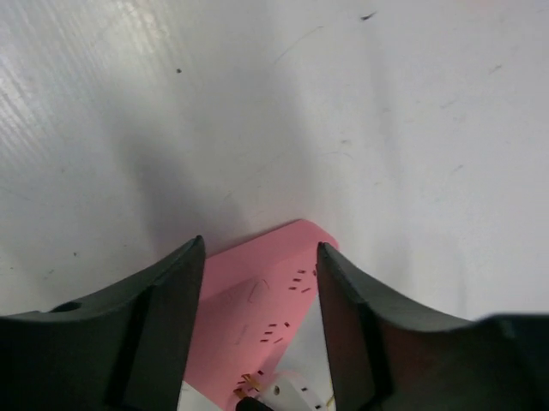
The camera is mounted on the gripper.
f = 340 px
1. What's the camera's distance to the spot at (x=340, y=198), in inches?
10.0 in
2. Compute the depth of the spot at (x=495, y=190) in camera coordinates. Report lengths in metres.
0.339 m
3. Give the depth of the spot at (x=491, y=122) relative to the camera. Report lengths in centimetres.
29.9 cm
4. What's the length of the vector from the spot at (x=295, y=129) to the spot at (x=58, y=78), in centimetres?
13.0 cm
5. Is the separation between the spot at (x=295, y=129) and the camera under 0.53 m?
yes
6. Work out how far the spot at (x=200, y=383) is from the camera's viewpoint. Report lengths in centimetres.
20.3 cm
